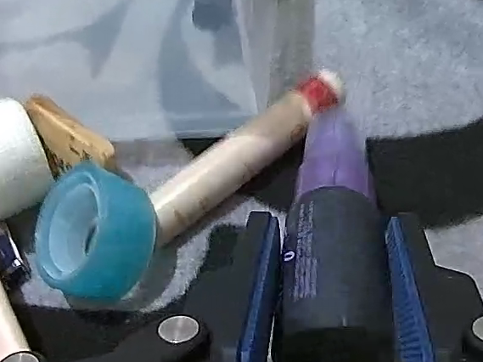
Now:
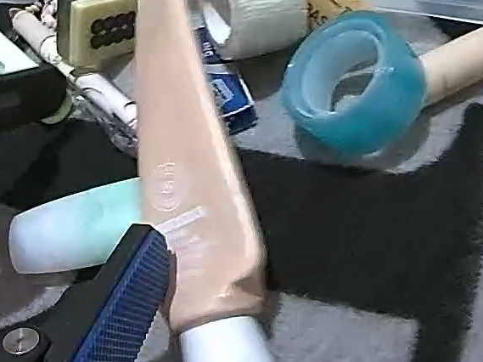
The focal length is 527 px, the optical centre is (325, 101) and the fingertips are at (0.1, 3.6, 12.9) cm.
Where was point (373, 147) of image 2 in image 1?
[123, 291]
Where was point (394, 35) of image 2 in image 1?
[113, 182]
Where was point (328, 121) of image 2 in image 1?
[70, 278]
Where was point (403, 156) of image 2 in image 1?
[153, 294]
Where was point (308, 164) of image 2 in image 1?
[75, 313]
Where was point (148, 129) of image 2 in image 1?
out of view
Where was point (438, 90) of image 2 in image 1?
[173, 225]
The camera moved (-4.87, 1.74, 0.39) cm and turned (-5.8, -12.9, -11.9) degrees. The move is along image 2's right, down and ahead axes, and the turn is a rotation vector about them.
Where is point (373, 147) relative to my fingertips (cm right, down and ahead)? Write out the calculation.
Match in image 1: (123, 291)
Lens distortion: too large to triangulate
Depth ≈ 14.4 cm
Right of the camera = (x - centre x) * depth / focal length = (373 - 325) * 14.4 / 527 = 1.3 cm
Down from the camera = (y - centre y) * depth / focal length = (147 - 101) * 14.4 / 527 = 1.3 cm
Offset = (right, down, depth) - fingertips = (1.3, 1.3, 14.4) - (0.1, 3.6, 12.9) = (1.2, -2.3, 1.5) cm
Between the fingers? no
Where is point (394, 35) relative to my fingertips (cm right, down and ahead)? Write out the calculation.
Match in image 1: (113, 182)
Lens distortion: too large to triangulate
Depth ≈ 14.5 cm
Right of the camera = (x - centre x) * depth / focal length = (394 - 325) * 14.5 / 527 = 1.9 cm
Down from the camera = (y - centre y) * depth / focal length = (35 - 101) * 14.5 / 527 = -1.8 cm
Offset = (right, down, depth) - fingertips = (1.9, -1.8, 14.5) - (0.1, 3.6, 12.9) = (1.8, -5.4, 1.6) cm
Between the fingers? no
